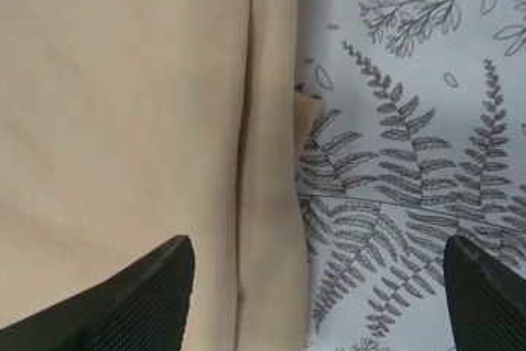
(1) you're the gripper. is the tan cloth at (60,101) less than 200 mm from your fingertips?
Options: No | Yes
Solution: Yes
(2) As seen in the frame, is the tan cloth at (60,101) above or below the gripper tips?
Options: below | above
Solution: above
